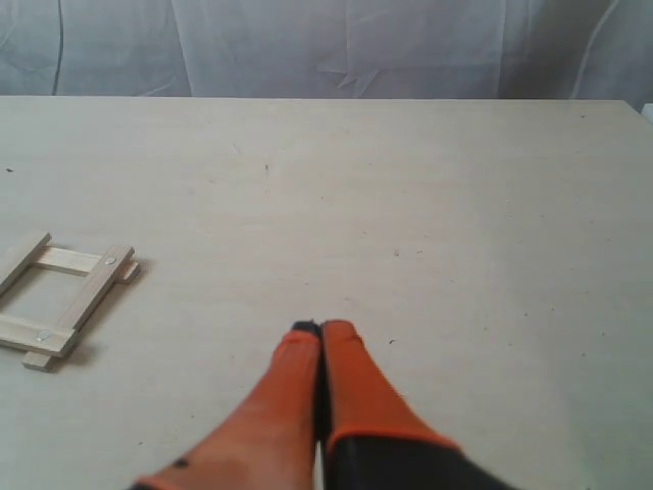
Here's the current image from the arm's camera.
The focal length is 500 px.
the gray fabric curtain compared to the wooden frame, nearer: the wooden frame
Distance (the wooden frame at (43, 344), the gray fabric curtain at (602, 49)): 30.5 in
